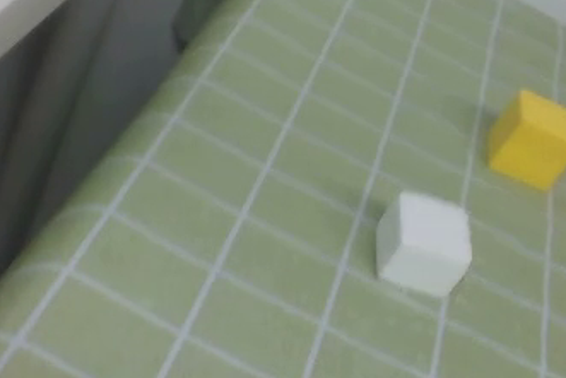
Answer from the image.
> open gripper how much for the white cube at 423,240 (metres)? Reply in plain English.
Close to 0.046 m.
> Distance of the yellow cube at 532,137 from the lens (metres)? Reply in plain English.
The depth is 0.571 m.
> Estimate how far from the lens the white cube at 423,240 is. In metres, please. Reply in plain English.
Looks like 0.455 m.
